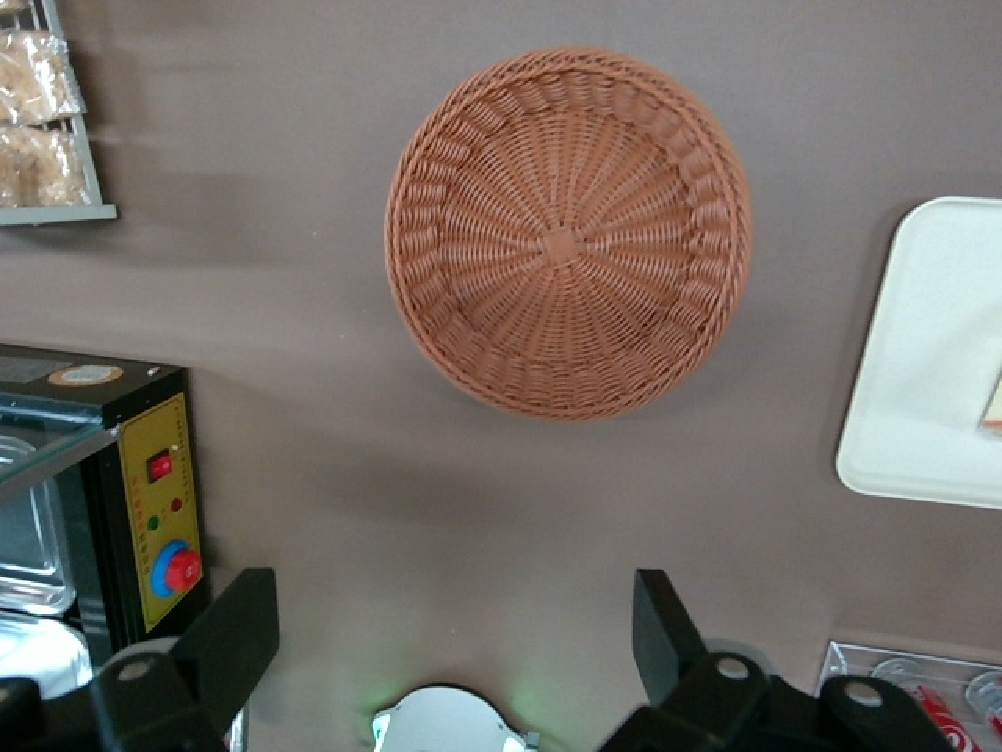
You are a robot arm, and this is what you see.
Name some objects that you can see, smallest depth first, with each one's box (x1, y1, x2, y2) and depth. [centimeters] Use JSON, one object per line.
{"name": "round wicker basket", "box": [385, 49, 752, 420], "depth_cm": 51.9}
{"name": "white plastic tray", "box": [836, 197, 1002, 509], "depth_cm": 52.5}
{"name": "plastic-wrapped bread", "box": [0, 127, 91, 207], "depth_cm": 53.7}
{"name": "black toaster oven", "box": [0, 345, 210, 696], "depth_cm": 55.3}
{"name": "clear plastic container", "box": [817, 641, 1002, 752], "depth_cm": 61.5}

